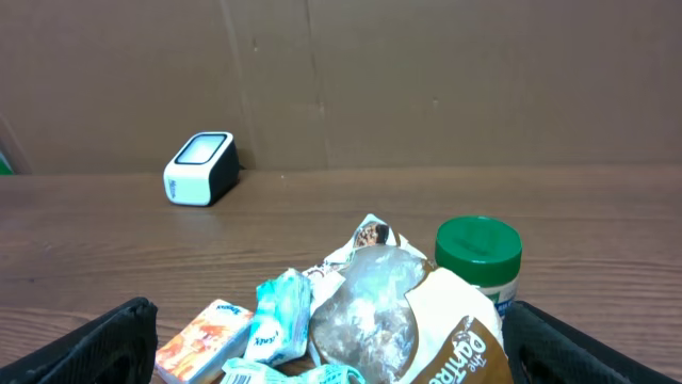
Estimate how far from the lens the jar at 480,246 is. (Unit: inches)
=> 10.7 in
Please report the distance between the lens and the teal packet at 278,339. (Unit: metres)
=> 0.271 m
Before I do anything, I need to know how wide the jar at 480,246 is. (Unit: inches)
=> 2.8 in
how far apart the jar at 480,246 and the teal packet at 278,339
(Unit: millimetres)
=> 174 mm
